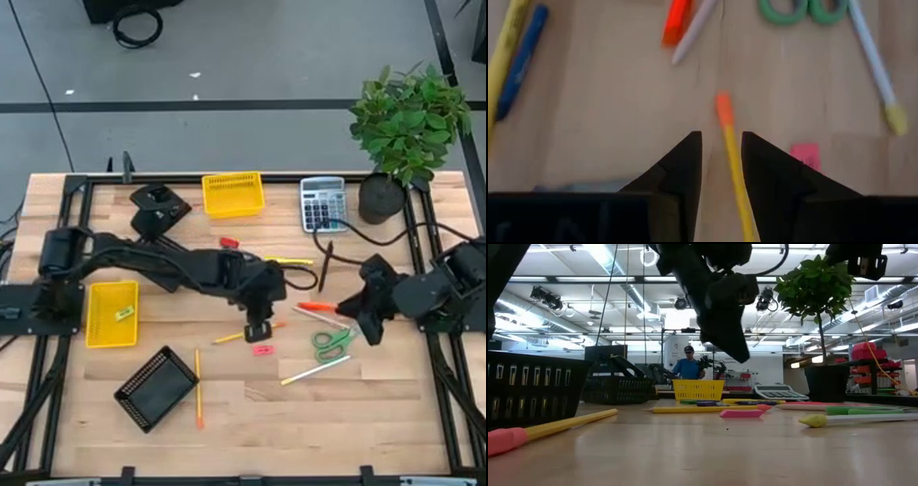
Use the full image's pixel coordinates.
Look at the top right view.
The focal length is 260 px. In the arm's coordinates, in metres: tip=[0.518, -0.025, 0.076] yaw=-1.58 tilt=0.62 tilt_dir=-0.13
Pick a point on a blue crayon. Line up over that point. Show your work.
Blue crayon: pixel (523, 59)
Where the gripper would land: (707, 156)
Error right in the image ≈ -0.132 m
Error up in the image ≈ 0.066 m
Image right, in the arm's axes = (cos(yaw), sin(yaw)) = (cos(-1.58), sin(-1.58)) = (-0.009, -1.000)
Image up, in the arm's axes = (-sin(yaw), cos(yaw)) = (1.000, -0.009)
Move = error right × image right + error up × image up = -0.132 × (-0.009, -1.000) + 0.066 × (1.000, -0.009) = (0.067, 0.131) m
Goal = tip + move = (0.518, -0.025) + (0.067, 0.131) = (0.585, 0.106) m
Length of the move = √(0.067² + 0.131²) = 0.147 m
Lined up before moving (within 0.02 m)? 0.147 ≥ 0.02, so no
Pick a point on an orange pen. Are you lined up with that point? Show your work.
Orange pen: pixel (681, 0)
Where the gripper would land: (707, 156)
Error right in the image ≈ -0.020 m
Error up in the image ≈ 0.115 m
Image right, in the arm's axes = (cos(yaw), sin(yaw)) = (cos(-1.58), sin(-1.58)) = (-0.009, -1.000)
Image up, in the arm's axes = (-sin(yaw), cos(yaw)) = (1.000, -0.009)
Move = error right × image right + error up × image up = -0.020 × (-0.009, -1.000) + 0.115 × (1.000, -0.009) = (0.115, 0.019) m
Goal = tip + move = (0.518, -0.025) + (0.115, 0.019) = (0.633, -0.006) m
Length of the move = √(0.115² + 0.019²) = 0.117 m
Lined up (within 0.02 m)? 0.117 ≥ 0.02, so no
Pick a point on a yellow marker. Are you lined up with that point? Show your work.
Yellow marker: pixel (495, 67)
Where the gripper would land: (707, 156)
Error right in the image ≈ -0.147 m
Error up in the image ≈ 0.058 m
Image right, in the arm's axes = (cos(yaw), sin(yaw)) = (cos(-1.58), sin(-1.58)) = (-0.009, -1.000)
Image up, in the arm's axes = (-sin(yaw), cos(yaw)) = (1.000, -0.009)
Move = error right × image right + error up × image up = -0.147 × (-0.009, -1.000) + 0.058 × (1.000, -0.009) = (0.059, 0.146) m
Goal = tip + move = (0.518, -0.025) + (0.059, 0.146) = (0.577, 0.121) m
Length of the move = √(0.059² + 0.146²) = 0.157 m
Lined up (within 0.02 m)? 0.157 ≥ 0.02, so no
